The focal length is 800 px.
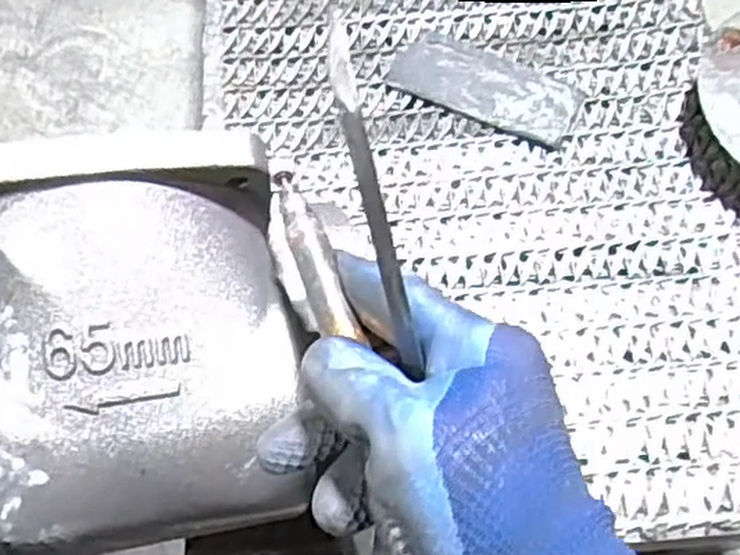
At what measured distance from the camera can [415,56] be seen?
0.595m

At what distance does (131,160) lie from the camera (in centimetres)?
32.3

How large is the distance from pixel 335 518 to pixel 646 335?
310 mm

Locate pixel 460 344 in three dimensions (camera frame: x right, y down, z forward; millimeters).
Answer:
(29, 22, 258)

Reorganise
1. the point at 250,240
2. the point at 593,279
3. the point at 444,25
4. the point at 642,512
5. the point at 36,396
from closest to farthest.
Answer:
the point at 36,396
the point at 250,240
the point at 642,512
the point at 593,279
the point at 444,25

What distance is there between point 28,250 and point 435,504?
0.195 meters

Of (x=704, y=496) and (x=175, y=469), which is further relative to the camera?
(x=704, y=496)

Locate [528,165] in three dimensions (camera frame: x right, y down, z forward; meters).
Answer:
(0.112, -0.079, 0.564)

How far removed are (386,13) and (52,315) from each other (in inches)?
15.90

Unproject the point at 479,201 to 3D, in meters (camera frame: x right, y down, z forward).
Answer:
(0.076, -0.053, 0.553)

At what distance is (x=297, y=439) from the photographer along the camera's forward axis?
0.291 metres

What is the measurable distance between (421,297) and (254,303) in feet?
0.322

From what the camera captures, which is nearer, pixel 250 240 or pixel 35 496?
pixel 35 496

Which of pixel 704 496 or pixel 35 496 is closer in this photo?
pixel 35 496

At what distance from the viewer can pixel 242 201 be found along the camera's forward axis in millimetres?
356

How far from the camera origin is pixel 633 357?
0.504 metres

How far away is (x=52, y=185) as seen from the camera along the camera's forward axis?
0.316 m

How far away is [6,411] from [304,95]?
0.354 meters

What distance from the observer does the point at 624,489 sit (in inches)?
18.45

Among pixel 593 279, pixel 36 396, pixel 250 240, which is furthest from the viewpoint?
pixel 593 279

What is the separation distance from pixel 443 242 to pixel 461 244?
12mm

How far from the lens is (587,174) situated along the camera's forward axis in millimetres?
559

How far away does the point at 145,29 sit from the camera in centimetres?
87.1
